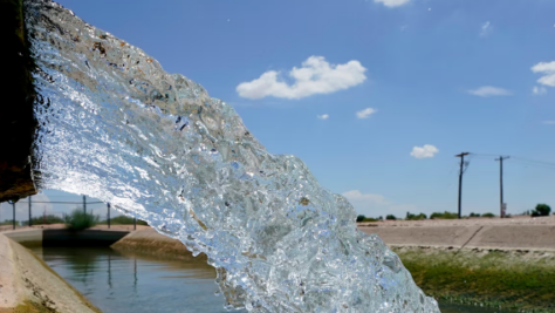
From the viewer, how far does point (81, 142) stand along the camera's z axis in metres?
2.99

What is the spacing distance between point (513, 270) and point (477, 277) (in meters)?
0.70

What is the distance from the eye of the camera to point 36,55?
2.53 metres

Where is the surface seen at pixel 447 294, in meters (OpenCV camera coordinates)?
(3.52, 2.88, 11.49)

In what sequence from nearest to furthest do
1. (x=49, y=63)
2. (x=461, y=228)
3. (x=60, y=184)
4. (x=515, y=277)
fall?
(x=49, y=63) → (x=60, y=184) → (x=515, y=277) → (x=461, y=228)

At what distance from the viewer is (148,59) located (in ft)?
9.94

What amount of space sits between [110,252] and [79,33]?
24.9 m

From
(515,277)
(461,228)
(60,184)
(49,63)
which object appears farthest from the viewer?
(461,228)

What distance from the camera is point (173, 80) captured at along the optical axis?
10.4ft

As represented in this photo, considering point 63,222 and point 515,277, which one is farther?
point 63,222

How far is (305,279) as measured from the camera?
370cm

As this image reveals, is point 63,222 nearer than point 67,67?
No

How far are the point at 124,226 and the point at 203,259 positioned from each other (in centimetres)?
1581

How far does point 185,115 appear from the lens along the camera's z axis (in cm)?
326

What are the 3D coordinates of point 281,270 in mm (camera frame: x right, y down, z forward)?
(23, 779, 3676)

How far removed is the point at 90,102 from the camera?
2886 millimetres

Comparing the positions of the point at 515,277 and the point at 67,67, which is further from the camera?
the point at 515,277

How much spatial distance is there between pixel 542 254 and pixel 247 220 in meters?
9.73

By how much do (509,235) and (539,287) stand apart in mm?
3748

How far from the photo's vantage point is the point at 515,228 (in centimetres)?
1401

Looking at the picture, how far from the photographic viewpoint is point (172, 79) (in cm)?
318

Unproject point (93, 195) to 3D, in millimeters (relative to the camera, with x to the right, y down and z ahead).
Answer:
(-1212, 253, 3422)

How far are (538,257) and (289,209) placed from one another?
9415 millimetres
